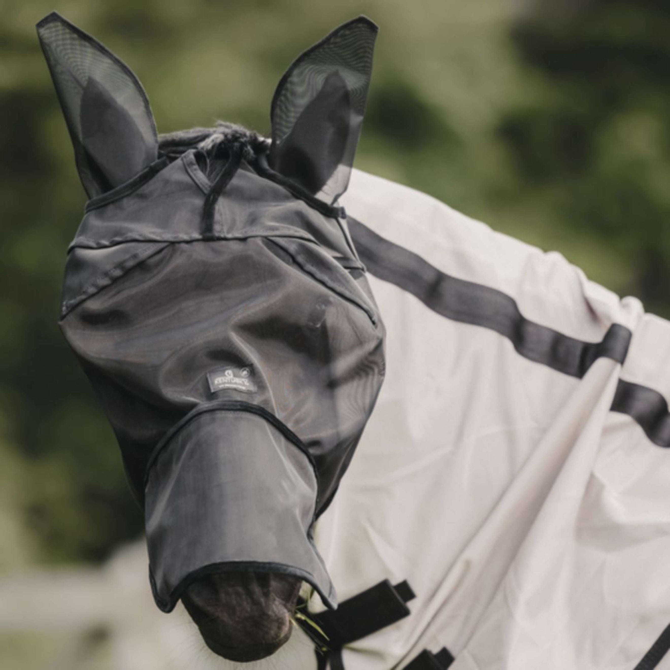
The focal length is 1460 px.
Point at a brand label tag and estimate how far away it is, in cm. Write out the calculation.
Location: (232, 379)
Opposite edges: (207, 379), (253, 379)
Size in pixels = 253 - 207 = 46 px
Actual size ~ 4.6 cm
Depth = focal length * actual size / size in pixels = 1460 * 4.6 / 46 = 146.0 cm
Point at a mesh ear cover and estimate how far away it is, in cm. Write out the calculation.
Location: (323, 110)
Opposite edges: (301, 185), (350, 21)
Size in pixels = sqrt((350 - 301)**2 + (185 - 21)**2) = 171 px
Actual size ~ 19.5 cm
Depth = focal length * actual size / size in pixels = 1460 * 19.5 / 171 = 166.5 cm
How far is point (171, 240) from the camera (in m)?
1.54
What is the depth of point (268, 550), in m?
1.35
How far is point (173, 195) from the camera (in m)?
1.60
